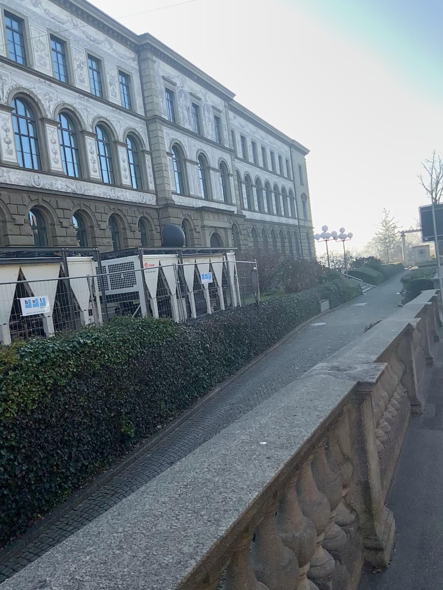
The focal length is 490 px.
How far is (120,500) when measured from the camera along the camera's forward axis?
127cm

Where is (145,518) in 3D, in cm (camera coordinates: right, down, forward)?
(-17, 52, 111)

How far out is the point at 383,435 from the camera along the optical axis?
3061 millimetres

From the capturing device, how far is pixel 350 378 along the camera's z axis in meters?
2.57

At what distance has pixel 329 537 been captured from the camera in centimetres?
238

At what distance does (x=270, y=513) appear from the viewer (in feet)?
5.85

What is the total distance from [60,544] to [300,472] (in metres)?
1.26

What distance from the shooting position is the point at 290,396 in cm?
221

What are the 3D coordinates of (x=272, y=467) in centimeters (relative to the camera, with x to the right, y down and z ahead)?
(15, 51, 140)

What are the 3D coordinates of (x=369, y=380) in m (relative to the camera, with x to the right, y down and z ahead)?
(0.81, 0.50, 2.66)

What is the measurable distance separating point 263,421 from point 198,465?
1.50 ft

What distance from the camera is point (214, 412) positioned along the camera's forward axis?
2.12 meters

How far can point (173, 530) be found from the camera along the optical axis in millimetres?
1062

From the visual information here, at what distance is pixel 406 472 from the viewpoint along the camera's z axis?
12.8ft
